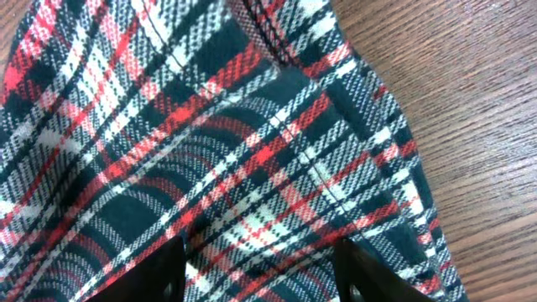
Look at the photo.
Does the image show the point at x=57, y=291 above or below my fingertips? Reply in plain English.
In the image, the point at x=57, y=291 is below the fingertips.
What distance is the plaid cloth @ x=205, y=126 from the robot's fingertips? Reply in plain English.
5 cm in a straight line.
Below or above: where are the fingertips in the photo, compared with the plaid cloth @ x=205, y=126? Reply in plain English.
The fingertips appear below the plaid cloth @ x=205, y=126 in the photo.
